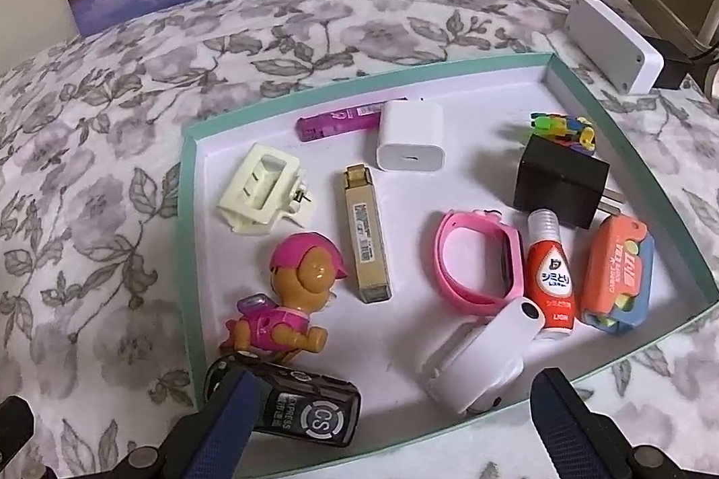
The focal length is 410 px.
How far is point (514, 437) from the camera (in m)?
0.191
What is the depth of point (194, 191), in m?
0.245
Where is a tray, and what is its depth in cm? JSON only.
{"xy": [380, 346], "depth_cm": 21.3}
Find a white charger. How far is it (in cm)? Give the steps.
Pixel: (410, 130)
Opposite edges: (379, 134), (442, 136)
Apparent span = sqrt((442 - 379)**2 + (136 - 134)**2) = 63 px
Physical span ~ 3.9 cm
Distance from the camera = focal length * physical span / apparent span = 410 * 3.9 / 63 = 25.4 cm
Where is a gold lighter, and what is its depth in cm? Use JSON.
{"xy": [368, 252], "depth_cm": 21.4}
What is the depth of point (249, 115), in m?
0.264
